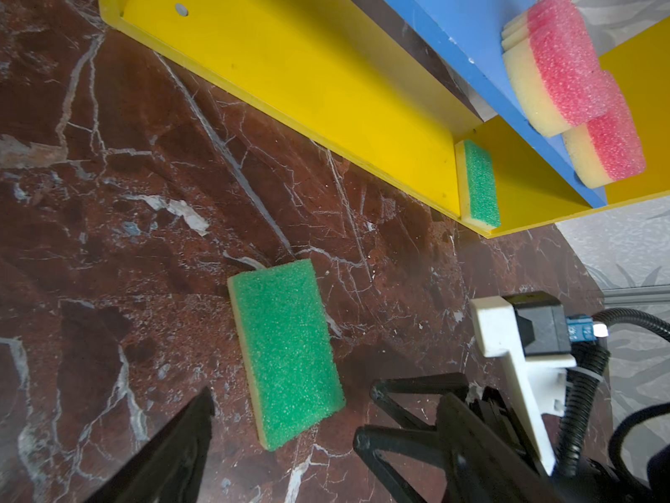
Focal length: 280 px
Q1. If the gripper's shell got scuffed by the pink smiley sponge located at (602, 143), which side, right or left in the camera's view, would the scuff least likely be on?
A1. left

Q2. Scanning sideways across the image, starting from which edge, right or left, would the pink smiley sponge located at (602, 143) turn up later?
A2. left

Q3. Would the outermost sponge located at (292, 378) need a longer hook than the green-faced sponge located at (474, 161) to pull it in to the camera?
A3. no

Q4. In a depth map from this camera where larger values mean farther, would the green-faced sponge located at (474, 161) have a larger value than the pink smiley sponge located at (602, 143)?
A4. yes

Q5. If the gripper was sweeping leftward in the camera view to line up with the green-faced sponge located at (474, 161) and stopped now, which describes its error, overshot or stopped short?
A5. overshot

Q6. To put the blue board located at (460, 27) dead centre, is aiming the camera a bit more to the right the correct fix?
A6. yes

